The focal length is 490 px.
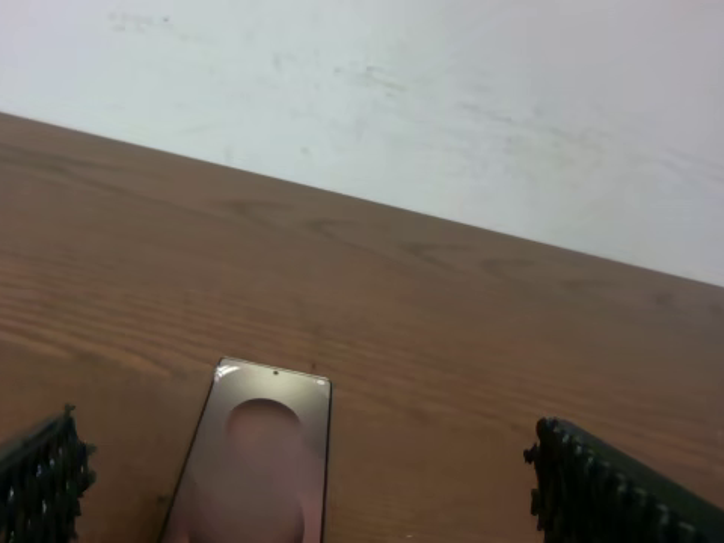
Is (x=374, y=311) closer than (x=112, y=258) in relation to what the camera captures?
No

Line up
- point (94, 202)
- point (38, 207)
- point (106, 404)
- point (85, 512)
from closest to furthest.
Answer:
1. point (85, 512)
2. point (106, 404)
3. point (38, 207)
4. point (94, 202)

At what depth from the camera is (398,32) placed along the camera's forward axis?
53.0 centimetres

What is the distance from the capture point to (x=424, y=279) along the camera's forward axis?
500mm

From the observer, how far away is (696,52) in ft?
1.87

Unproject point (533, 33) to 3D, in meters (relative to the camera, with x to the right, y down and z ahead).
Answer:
(0.184, -0.257, 0.544)

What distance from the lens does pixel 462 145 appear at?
605 mm

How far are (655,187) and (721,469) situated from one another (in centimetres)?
38.5

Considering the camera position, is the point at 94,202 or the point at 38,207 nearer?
the point at 38,207

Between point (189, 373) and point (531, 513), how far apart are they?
227mm

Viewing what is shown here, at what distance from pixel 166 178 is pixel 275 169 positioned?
0.14 metres

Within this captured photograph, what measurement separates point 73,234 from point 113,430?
20.6 centimetres

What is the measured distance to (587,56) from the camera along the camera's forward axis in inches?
22.09

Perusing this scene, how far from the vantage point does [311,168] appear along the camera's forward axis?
23.76 inches

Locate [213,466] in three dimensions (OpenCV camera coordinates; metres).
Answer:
(-0.081, 0.106, 0.260)

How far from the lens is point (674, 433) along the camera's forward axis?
1.350ft

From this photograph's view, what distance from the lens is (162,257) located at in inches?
15.76
